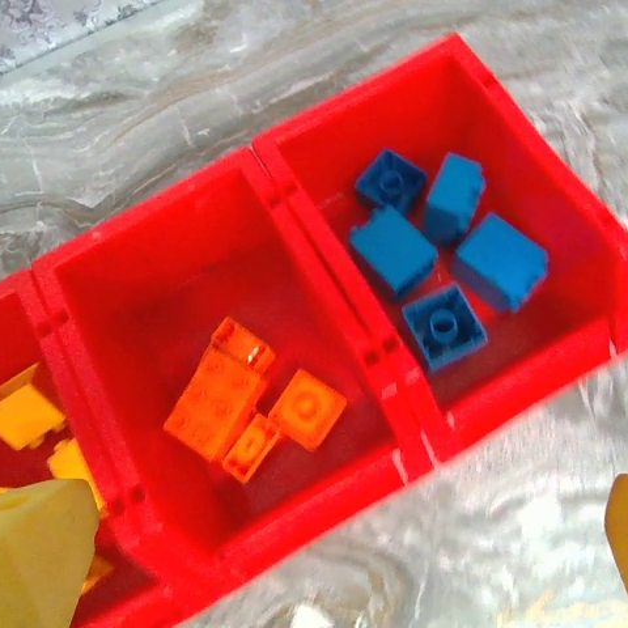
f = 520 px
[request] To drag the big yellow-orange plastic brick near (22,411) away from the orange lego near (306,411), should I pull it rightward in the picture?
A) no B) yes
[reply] A
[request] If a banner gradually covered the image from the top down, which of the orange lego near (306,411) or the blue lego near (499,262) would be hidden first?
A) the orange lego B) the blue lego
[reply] B
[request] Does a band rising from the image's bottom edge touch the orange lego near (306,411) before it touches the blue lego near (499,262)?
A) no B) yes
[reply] B
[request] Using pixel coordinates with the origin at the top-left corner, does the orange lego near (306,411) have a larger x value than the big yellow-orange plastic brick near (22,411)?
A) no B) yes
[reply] B
